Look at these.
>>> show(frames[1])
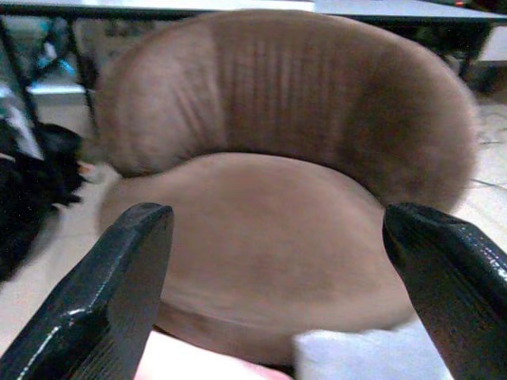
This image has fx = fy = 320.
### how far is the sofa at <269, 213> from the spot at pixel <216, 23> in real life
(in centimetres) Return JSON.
{"estimate_cm": 53.7}

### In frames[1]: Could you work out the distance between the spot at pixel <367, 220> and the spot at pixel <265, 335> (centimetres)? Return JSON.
{"estimate_cm": 31.5}

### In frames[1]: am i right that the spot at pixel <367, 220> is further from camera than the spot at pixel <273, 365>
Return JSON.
{"estimate": true}

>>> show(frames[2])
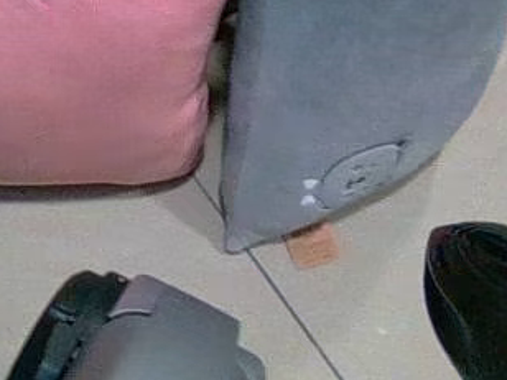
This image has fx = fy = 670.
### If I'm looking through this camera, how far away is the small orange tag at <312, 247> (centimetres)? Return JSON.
{"estimate_cm": 60.5}

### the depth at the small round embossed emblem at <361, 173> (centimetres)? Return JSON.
{"estimate_cm": 54.1}

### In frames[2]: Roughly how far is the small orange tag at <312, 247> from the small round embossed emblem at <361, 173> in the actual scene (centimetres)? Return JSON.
{"estimate_cm": 9.6}

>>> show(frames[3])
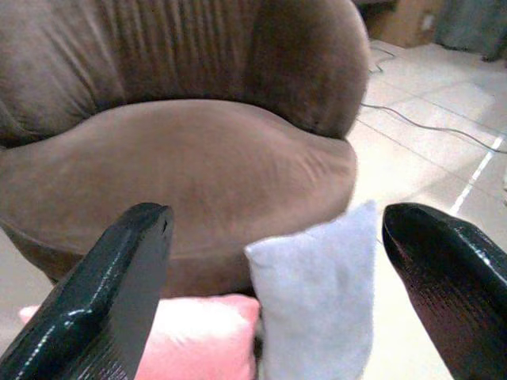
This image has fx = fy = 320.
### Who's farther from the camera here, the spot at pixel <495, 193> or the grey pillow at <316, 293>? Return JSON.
{"estimate": "spot at pixel <495, 193>"}

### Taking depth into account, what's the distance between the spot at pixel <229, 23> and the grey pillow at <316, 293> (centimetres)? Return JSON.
{"estimate_cm": 65.1}

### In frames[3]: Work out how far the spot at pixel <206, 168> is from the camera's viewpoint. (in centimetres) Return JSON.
{"estimate_cm": 58.0}

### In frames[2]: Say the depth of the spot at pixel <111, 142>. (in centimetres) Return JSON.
{"estimate_cm": 49.0}

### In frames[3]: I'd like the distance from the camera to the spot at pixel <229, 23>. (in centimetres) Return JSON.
{"estimate_cm": 78.4}

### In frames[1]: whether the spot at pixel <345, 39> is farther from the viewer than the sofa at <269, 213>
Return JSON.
{"estimate": true}

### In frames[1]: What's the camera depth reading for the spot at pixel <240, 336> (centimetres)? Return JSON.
{"estimate_cm": 54.1}

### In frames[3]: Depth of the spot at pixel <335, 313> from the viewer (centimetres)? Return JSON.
{"estimate_cm": 51.3}

